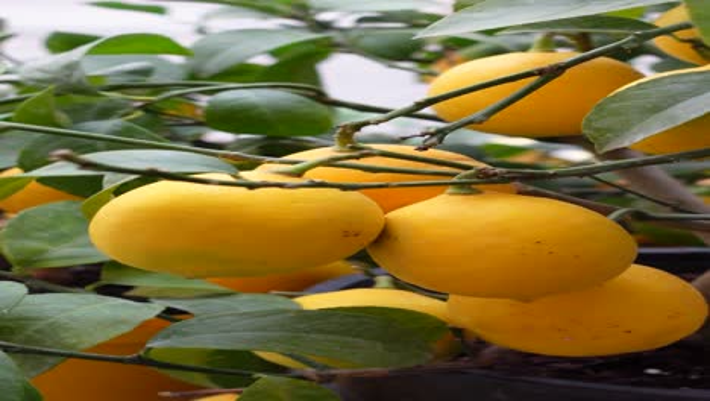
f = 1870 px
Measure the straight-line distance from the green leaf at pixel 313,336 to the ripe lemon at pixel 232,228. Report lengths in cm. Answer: 6.0
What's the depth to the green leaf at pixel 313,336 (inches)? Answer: 19.6
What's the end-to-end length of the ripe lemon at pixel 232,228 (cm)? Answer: 7.0
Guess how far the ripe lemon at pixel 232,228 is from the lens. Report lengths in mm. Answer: 447
